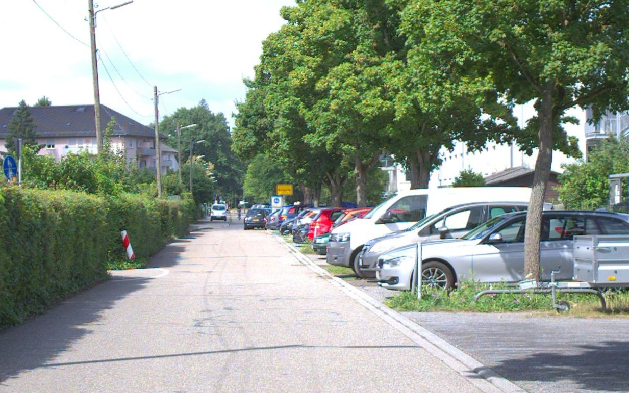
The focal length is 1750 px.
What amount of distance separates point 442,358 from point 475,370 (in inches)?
45.8

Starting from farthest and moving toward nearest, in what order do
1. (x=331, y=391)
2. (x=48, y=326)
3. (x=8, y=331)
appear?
(x=48, y=326) → (x=8, y=331) → (x=331, y=391)

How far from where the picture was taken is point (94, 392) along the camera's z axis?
13410mm

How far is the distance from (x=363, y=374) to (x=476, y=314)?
9.24 metres

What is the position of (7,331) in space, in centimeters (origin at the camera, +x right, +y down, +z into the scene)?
(-348, 152, 1967)

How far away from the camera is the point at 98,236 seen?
3048 centimetres

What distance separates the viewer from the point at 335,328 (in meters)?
21.3

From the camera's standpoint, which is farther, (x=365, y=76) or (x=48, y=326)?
(x=365, y=76)

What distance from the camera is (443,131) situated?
40.1 metres

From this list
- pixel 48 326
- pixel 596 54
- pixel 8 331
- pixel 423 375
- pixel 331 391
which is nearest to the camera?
pixel 331 391

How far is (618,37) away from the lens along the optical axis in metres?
24.1

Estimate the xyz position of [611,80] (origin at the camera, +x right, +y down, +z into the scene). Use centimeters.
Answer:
(465, -180, 2761)

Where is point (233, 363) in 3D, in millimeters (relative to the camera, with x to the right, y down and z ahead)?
(-743, 1533, 16076)

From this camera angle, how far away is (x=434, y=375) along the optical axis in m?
15.2

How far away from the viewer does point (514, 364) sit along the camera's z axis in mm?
16350

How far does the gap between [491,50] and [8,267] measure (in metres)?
8.45

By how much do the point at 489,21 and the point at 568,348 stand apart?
6.93 m

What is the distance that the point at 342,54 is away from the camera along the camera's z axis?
39655 millimetres

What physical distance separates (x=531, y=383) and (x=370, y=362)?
2.33 meters

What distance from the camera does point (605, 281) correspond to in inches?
911

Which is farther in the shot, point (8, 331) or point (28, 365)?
point (8, 331)

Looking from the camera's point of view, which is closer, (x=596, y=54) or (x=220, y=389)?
(x=220, y=389)

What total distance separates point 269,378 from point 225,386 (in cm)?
82
